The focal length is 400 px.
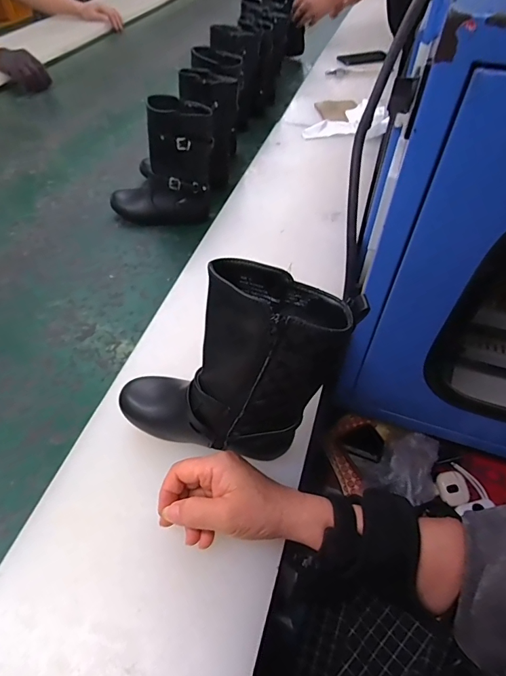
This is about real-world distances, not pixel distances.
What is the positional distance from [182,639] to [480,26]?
513 millimetres

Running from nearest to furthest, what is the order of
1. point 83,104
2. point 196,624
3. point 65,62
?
point 196,624 → point 83,104 → point 65,62

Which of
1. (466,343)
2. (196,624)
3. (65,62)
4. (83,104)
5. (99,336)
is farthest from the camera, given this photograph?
(65,62)

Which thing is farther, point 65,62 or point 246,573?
point 65,62

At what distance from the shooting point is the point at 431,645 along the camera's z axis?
1.347 ft

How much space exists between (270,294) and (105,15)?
187.8 cm

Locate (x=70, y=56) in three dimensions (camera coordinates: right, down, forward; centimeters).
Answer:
(-62.0, -94.9, 141.5)

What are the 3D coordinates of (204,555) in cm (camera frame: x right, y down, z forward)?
(-4.4, 19.6, 35.1)

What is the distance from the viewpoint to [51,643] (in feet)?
1.018

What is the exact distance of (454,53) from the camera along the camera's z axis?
0.319m

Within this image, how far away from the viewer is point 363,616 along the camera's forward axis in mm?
446

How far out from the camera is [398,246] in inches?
17.80

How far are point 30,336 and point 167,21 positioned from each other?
1901mm

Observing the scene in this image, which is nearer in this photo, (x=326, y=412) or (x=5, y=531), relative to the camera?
(x=5, y=531)

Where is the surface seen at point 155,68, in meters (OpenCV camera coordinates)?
(-0.297, -0.814, 1.271)

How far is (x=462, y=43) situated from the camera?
0.314m

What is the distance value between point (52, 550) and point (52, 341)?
313mm

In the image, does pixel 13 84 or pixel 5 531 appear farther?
pixel 13 84

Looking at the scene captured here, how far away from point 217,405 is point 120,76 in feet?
4.330

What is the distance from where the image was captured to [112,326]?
610 millimetres

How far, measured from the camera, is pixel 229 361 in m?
0.331

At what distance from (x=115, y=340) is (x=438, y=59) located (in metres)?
0.484

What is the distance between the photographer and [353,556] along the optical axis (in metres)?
0.340
